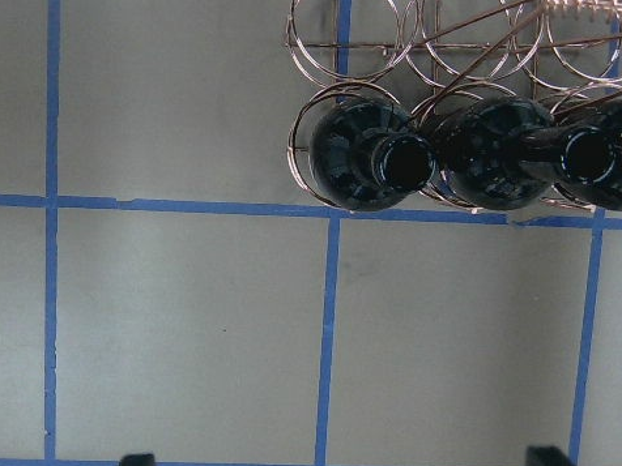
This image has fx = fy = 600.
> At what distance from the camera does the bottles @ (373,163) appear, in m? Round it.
around 0.28 m
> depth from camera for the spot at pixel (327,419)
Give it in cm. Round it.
around 55 cm
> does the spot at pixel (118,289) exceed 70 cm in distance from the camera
nope
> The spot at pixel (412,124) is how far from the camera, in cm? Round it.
around 36 cm
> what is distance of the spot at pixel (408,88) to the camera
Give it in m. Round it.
around 0.52 m
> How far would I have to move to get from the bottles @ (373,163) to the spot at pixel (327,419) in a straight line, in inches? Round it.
around 13 in
